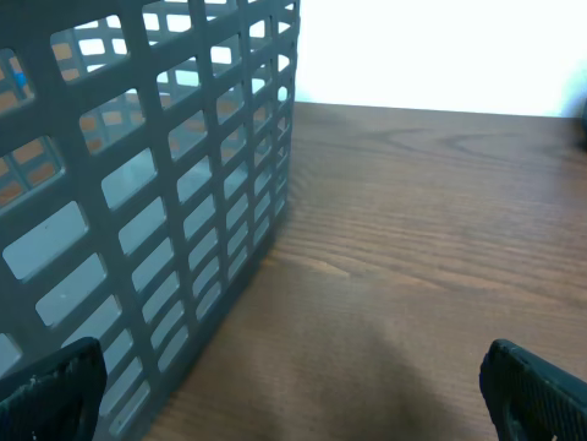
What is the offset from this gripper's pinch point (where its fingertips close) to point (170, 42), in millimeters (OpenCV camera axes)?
(-42, -97, 46)

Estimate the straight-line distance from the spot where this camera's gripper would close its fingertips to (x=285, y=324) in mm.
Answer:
200

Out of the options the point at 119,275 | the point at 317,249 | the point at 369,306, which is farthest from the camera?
the point at 317,249

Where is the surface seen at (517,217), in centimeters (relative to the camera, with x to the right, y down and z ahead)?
(21.2, -0.3, 37.5)

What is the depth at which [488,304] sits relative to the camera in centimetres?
29.7

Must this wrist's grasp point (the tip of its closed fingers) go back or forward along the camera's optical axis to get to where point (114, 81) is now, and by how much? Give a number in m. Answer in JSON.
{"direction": "forward", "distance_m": 0.027}

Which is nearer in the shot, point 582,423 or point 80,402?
point 582,423

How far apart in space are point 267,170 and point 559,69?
1.493 feet

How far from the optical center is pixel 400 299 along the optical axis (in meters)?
0.30

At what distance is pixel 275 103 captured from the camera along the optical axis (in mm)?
247

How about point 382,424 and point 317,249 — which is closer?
point 382,424

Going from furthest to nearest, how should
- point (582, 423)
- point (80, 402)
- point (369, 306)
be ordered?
1. point (369, 306)
2. point (80, 402)
3. point (582, 423)

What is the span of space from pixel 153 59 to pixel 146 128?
0.93 inches

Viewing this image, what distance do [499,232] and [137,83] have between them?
33.6 cm

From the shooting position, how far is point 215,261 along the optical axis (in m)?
0.24

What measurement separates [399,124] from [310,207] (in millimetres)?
222

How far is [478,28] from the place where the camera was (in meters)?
0.50

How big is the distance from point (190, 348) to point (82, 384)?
0.16 m

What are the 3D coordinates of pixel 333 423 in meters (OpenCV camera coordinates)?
(0.023, 0.119, 0.233)

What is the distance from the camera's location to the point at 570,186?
411mm

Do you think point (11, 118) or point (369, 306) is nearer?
point (11, 118)

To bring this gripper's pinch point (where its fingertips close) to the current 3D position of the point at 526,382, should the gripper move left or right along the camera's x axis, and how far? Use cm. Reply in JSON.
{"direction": "right", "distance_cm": 4.8}

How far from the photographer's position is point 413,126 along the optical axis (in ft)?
1.74

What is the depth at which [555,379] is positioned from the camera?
2.86 inches

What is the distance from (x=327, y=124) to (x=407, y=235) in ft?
0.79

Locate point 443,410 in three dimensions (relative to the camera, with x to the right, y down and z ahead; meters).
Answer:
(0.090, 0.114, 0.237)

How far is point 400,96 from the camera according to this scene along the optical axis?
0.57m
